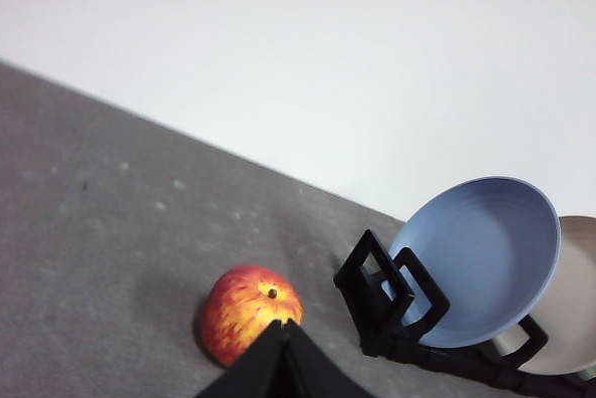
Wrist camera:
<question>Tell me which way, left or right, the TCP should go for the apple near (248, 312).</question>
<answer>left</answer>
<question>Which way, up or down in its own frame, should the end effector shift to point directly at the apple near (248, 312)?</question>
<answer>down</answer>
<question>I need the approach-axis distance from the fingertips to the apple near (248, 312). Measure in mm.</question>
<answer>roughly 174 mm</answer>
